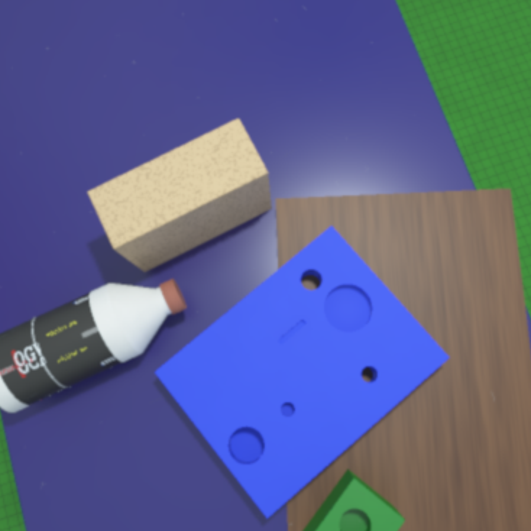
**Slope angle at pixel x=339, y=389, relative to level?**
~0°.

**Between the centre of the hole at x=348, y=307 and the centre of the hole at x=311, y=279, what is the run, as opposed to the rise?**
~0.042 m.

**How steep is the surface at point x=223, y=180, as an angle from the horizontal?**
~0°.

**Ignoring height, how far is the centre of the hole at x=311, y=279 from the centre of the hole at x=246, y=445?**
~0.157 m.

